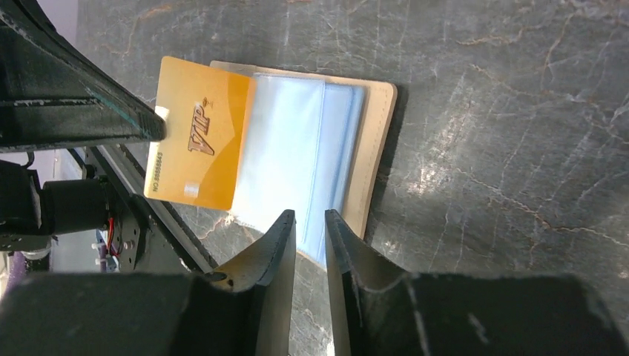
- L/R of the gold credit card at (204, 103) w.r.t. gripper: left
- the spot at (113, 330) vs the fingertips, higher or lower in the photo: lower
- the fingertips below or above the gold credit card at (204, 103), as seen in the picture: below
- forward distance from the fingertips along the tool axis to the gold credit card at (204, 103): 7.3 cm
